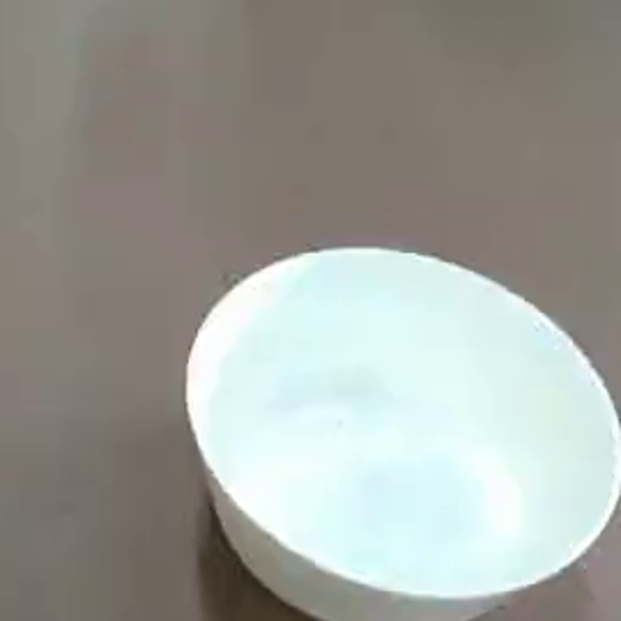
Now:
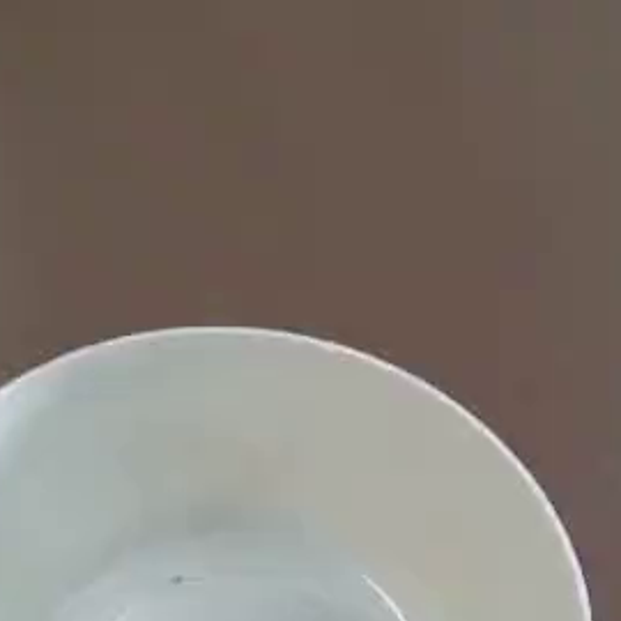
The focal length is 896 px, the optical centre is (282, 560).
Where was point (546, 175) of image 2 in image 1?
[615, 210]
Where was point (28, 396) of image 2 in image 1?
[292, 269]
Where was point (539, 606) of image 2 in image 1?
[595, 446]
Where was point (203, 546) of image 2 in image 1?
[366, 399]
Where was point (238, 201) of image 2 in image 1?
[396, 188]
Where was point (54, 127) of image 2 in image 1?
[267, 113]
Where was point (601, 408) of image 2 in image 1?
out of view
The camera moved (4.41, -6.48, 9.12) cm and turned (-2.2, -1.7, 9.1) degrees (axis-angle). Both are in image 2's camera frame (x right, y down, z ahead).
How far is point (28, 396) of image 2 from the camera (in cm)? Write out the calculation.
In image 1: (292, 269)
Lens distortion: small
With the camera's turn undone = (292, 269) rotated by (2.2, 1.7, -9.1) degrees = (269, 231)
Disparity in x = 269 - 28 = 241 px
Pixels from centre = 269 - 282 = -13 px
Depth = (focal length * move right - pixels from centre * move ahead) / disparity = (896 * 4.41 - (-13) * 9.12) / 241 = (3951.36 - (-118.56)) / 241 = 4069.92 / 241 = 16.9 cm
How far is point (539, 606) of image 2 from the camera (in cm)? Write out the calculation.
In image 1: (595, 446)
Lens distortion: small
With the camera's turn undone = (595, 446) rotated by (2.2, 1.7, -9.1) degrees = (602, 358)
Disparity in y = 358 - 606 = -248 px
Pixels from centre = 358 - 560 = -202 px
Depth = (focal length * move down - pixels from centre * move ahead) / disparity = (896 * (-6.48) - (-202) * 9.12) / (-248) = (-5806.08 - (-1842.24)) / (-248) = -3963.84 / (-248) = 16.0 cm
